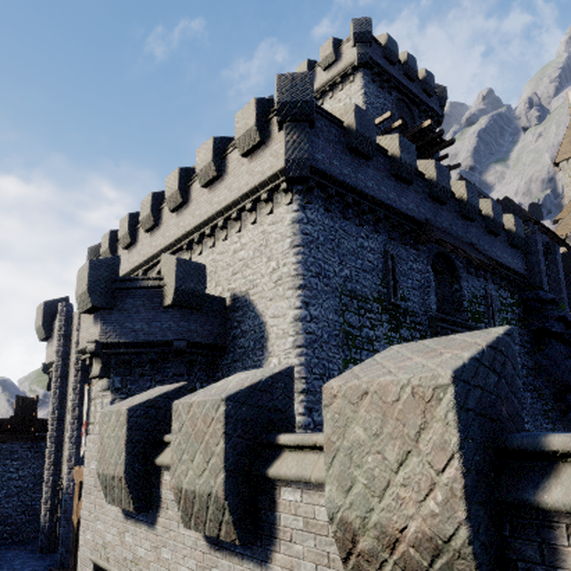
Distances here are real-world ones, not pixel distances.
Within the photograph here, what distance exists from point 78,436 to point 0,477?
668 cm

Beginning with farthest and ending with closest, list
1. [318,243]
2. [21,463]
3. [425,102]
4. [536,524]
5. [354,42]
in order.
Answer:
[425,102] → [354,42] → [21,463] → [318,243] → [536,524]

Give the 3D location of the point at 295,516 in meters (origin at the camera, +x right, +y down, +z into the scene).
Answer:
(0.11, 2.64, 4.81)

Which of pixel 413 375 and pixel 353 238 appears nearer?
pixel 413 375

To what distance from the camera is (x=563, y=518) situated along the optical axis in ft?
9.85

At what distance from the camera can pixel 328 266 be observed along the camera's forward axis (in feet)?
54.5

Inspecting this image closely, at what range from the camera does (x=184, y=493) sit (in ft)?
18.8

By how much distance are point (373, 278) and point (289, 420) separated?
511 inches

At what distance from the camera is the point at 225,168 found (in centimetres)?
1988

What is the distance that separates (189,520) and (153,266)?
19980mm

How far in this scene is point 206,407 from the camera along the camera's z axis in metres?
5.64

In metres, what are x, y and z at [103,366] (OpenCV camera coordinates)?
(-7.01, 3.13, 16.60)

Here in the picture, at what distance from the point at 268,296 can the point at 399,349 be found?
1189cm

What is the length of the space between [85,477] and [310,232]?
1070cm

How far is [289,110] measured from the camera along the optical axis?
16.8 m

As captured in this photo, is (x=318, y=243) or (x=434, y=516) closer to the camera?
(x=434, y=516)

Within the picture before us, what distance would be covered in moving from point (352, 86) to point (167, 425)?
103 feet

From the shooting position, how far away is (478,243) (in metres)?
25.2

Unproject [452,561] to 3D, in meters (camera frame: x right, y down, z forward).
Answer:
(1.21, 2.01, 3.05)

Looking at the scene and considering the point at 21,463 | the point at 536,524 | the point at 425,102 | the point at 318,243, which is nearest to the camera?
the point at 536,524

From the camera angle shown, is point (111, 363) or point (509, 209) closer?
point (111, 363)

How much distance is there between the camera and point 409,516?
10.8 feet

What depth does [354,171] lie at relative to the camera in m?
18.5
